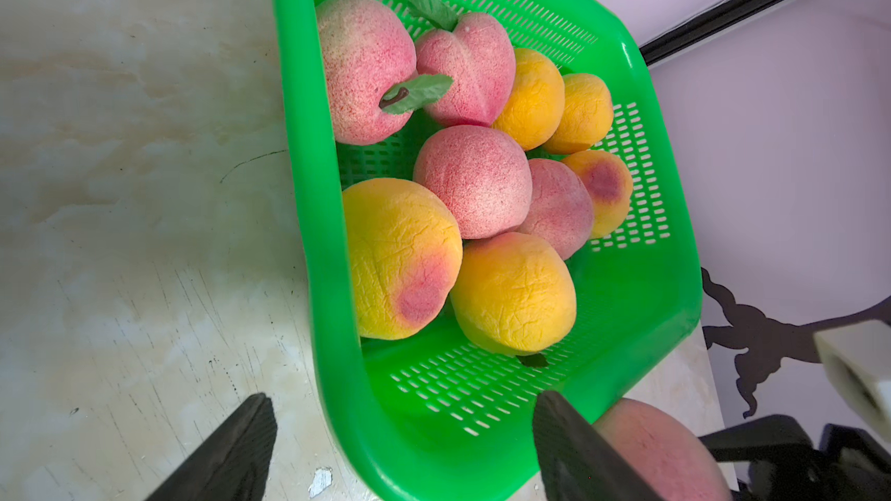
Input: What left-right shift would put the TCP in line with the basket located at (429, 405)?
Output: 1.4 cm to the right.
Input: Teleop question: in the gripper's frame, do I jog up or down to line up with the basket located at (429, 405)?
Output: Down.
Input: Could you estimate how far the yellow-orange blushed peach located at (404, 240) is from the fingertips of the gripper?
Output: 6.7 cm.
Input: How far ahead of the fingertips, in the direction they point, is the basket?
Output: 4.5 cm.
